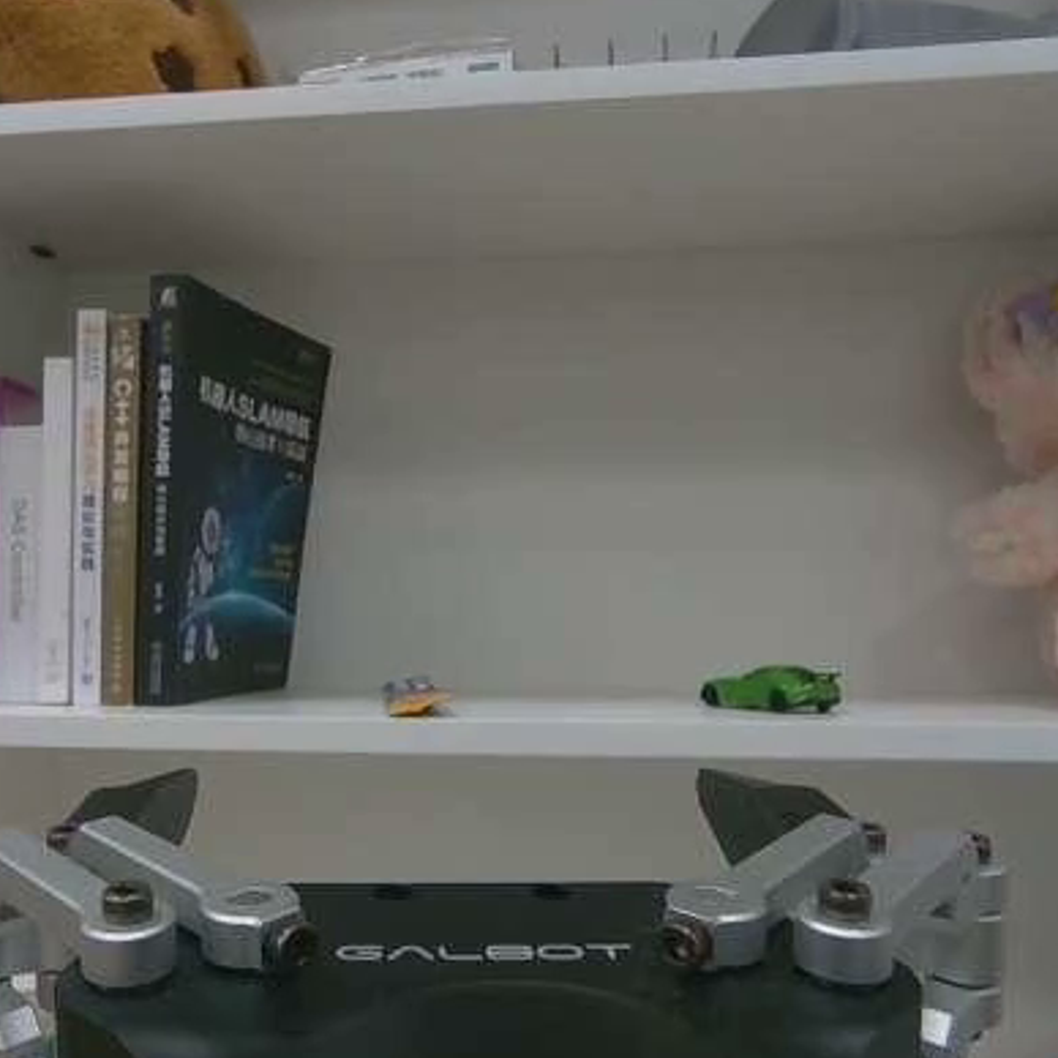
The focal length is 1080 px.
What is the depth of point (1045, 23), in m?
0.61
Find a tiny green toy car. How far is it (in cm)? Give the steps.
Position in the image: (773, 688)
Endpoints: (702, 689), (841, 689)
Size in the image = 841 - 702 = 139 px
True size ~ 7.6 cm
Depth = focal length * true size / size in the image = 1080 * 7.6 / 139 = 59.1 cm
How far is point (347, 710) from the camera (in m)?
0.62
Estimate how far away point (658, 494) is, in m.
0.78
